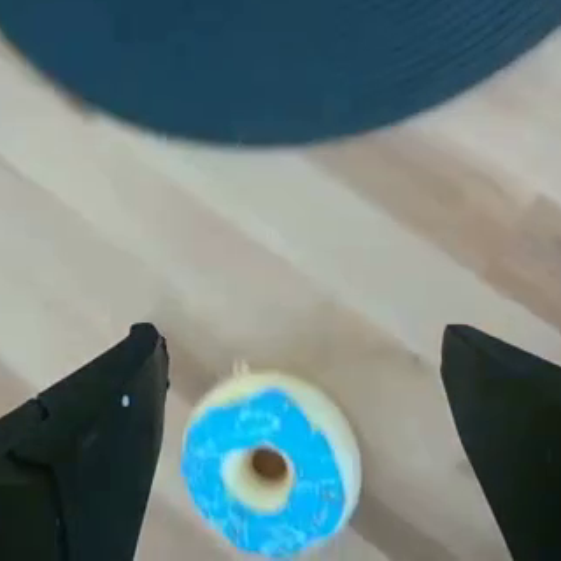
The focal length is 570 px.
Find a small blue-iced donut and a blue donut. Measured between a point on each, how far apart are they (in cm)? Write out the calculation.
Small blue-iced donut: pixel (269, 454), depth ≈ 24.1 cm
Blue donut: pixel (263, 421), depth ≈ 23.6 cm
Gap across the image ≈ 1.6 cm
Depth gap = 24.1 − 23.6 = 0.5 cm
Total distance = √(gap across the image² + depth gap²) = √(1.6² + 0.5²) = 1.7 cm
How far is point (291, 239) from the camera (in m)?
0.257
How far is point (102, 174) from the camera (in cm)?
27.8
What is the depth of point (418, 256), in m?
0.243
